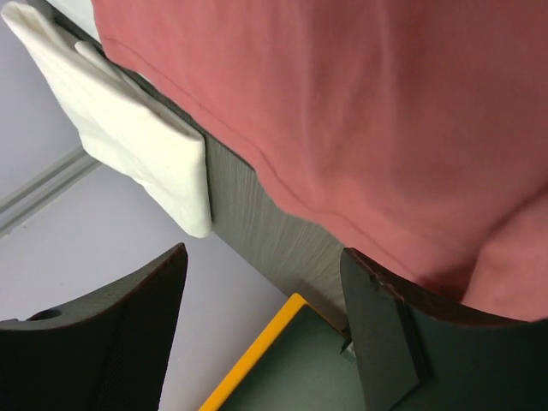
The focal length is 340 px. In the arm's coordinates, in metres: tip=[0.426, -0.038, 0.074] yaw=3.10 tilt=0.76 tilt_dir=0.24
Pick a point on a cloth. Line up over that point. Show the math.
Cloth: pixel (126, 130)
Going straight down, the gripper lands at: (343, 170)
Error right in the picture ~ -0.205 m
Error up in the picture ~ -0.102 m, ignoring height (the point only appears above the landing spot because of the viewpoint)
Picture right, in the arm's axes = (cos(yaw), sin(yaw)) = (cos(3.10), sin(3.10)) = (-0.999, 0.042)
Picture up, in the arm's axes = (-sin(yaw), cos(yaw)) = (-0.042, -0.999)
Move = error right * picture right + error up * picture up = -0.205 * (-0.999, 0.042) + (-0.102) * (-0.042, -0.999) = (0.209, 0.093) m
New position = tip + move = (0.426, -0.038) + (0.209, 0.093) = (0.635, 0.055) m
Distance to move = sqrt(0.209**2 + 0.093**2) = 0.229 m
Already lined up (within 0.02 m)? 0.229 >= 0.02, so no
